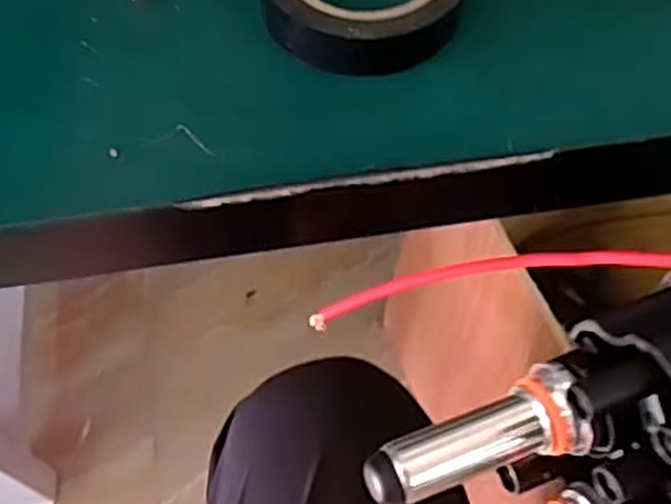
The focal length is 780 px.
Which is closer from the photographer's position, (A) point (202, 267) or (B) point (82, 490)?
(B) point (82, 490)

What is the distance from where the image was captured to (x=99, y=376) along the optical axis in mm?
1047

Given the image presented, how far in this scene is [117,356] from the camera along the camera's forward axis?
1061mm

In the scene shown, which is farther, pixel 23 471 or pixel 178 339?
pixel 178 339

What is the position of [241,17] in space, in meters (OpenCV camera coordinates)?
(-0.031, -0.077, 0.248)

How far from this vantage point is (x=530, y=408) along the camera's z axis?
165 millimetres

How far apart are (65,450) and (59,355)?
12.6 centimetres

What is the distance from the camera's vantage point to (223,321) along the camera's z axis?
108.5cm

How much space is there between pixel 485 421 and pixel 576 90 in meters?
0.114

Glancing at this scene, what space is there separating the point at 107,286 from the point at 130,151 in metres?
0.903

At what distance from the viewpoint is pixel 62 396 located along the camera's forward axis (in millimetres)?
1027

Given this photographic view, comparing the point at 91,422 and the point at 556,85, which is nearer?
the point at 556,85

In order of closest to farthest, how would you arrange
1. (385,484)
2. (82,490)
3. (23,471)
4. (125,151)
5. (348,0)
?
(385,484) → (125,151) → (348,0) → (23,471) → (82,490)

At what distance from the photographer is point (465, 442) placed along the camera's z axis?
16.3cm

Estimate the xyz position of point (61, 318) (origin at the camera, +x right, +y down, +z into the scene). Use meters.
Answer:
(-0.379, 0.091, 1.050)

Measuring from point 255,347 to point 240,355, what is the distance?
0.024 metres

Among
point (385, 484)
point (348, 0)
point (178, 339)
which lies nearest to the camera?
point (385, 484)

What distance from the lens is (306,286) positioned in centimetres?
110.2

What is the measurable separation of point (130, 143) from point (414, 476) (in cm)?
12.6

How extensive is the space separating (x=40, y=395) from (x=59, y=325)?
0.312ft

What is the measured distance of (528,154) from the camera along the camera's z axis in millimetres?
230

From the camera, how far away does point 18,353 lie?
852 millimetres

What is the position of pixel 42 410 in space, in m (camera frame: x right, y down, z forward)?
(-0.386, 0.208, 1.007)
